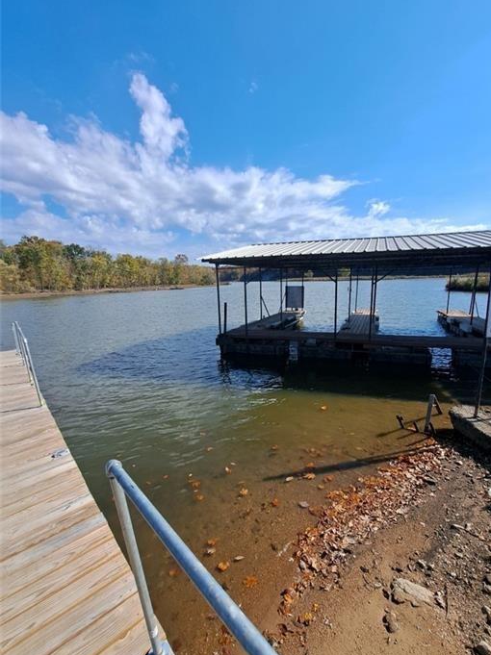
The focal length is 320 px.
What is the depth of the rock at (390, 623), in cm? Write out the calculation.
Opposite edges: (386, 611), (393, 633)
True size ≈ 19.6 cm
Apparent size = √((393 - 386)² + (633 - 611)²) = 23 px
Depth = focal length · true size / apparent size = 320 · 19.6 / 23 = 272.7 cm
